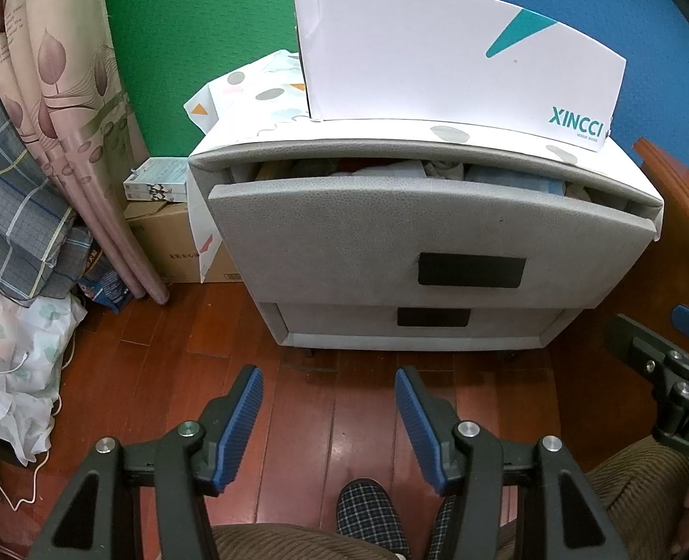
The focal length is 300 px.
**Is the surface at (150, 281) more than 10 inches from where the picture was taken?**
yes

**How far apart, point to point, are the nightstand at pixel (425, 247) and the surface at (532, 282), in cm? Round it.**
around 13 centimetres

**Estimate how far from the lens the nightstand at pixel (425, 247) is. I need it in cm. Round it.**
around 23 centimetres

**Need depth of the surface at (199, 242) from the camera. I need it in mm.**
around 310 millimetres

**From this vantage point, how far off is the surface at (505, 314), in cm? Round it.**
around 37 centimetres

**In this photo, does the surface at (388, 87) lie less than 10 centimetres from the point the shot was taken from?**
no

